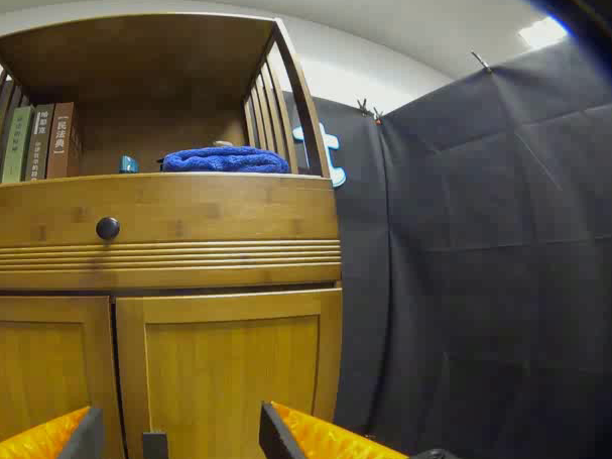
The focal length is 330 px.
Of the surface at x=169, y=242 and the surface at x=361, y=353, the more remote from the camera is the surface at x=361, y=353.
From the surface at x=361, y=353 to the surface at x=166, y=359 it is 37.5 inches.
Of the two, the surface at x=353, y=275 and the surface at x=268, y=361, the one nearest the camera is the surface at x=268, y=361.
